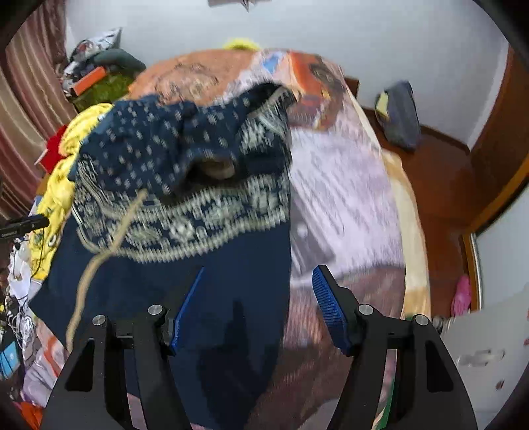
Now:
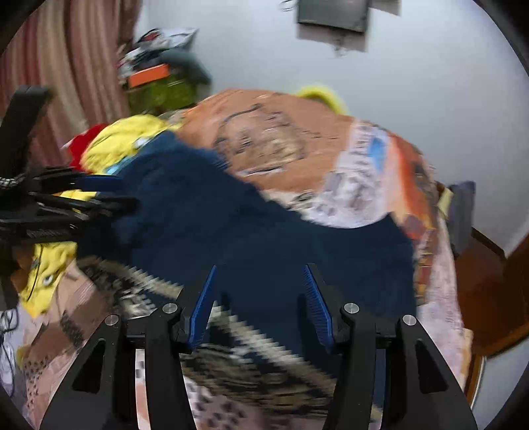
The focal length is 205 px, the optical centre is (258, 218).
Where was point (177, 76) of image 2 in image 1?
[113, 72]
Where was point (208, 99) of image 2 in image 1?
[143, 73]
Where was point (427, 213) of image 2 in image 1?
[326, 90]
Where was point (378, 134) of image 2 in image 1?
[275, 53]
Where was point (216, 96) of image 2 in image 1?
[148, 70]
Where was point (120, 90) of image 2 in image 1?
[67, 102]
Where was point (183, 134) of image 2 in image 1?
[130, 101]
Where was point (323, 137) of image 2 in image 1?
[231, 68]
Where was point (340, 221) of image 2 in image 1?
hidden
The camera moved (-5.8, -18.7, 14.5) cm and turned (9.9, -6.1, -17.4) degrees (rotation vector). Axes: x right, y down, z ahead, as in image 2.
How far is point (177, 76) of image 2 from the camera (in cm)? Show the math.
Match in image 1: (113, 72)
Lens distortion: too large to triangulate
Estimated depth ~ 114.6 cm
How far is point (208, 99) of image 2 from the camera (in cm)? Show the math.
Match in image 1: (143, 73)
Lens distortion: too large to triangulate
Estimated depth ~ 51.1 cm
